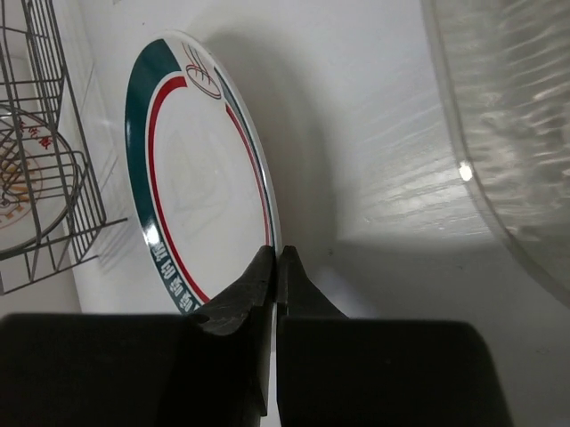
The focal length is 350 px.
distance from the surface at (425,193) to the surface at (411,268) is roughly 0.026 m
When the surface at (109,251) and the surface at (411,268) are compared by distance to the camera, the closer is the surface at (411,268).
In camera coordinates, the surface at (346,153) has a depth of 0.129 m.
